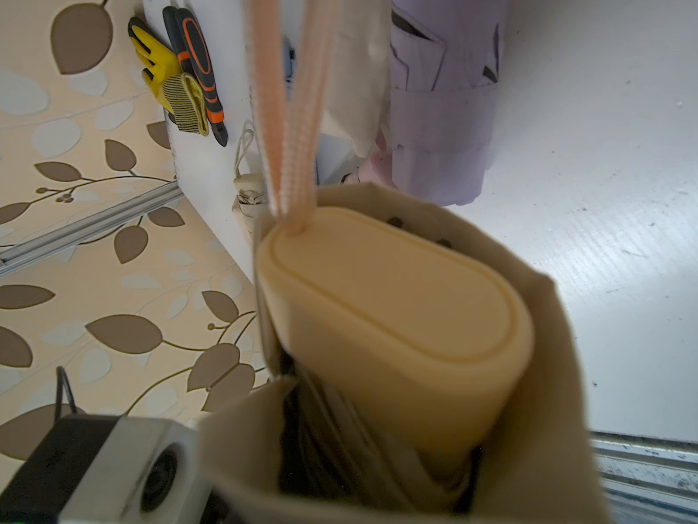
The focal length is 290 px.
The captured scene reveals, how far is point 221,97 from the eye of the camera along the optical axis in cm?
40.2

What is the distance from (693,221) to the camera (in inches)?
5.45

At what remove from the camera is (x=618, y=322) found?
0.189 metres

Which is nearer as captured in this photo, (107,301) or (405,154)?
(405,154)

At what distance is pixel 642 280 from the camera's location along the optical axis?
0.548 ft

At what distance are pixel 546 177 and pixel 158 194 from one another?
93.6cm

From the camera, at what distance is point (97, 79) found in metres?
0.512

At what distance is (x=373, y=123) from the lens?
21.8 cm

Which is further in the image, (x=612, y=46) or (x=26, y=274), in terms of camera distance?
(x=26, y=274)

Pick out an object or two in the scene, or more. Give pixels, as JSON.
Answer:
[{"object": "beige umbrella", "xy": [392, 308]}]

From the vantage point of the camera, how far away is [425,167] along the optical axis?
183mm

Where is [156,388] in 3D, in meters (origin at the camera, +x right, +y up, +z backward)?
(-0.455, -0.280, -0.730)

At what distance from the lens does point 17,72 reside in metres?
0.442

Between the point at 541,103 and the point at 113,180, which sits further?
the point at 113,180

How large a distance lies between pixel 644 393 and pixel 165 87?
593mm

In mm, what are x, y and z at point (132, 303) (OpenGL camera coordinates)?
(-534, -96, -761)

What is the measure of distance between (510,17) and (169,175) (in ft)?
2.921

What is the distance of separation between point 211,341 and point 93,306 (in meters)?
0.268
